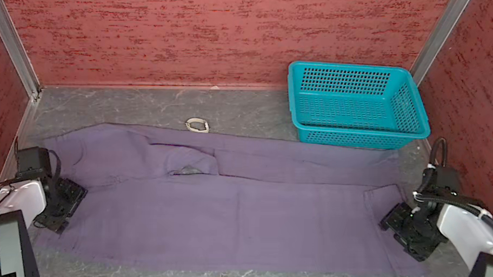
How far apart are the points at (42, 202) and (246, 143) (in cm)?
57.6
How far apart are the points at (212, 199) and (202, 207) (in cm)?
5.1
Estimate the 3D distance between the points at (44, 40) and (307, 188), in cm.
84.8
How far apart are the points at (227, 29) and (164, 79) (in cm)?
27.6
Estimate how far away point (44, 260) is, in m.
0.885
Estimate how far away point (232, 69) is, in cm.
121.6
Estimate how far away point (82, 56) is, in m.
1.179
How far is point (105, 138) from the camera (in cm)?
109.8
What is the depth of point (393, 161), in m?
1.050
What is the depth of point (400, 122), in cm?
111.9
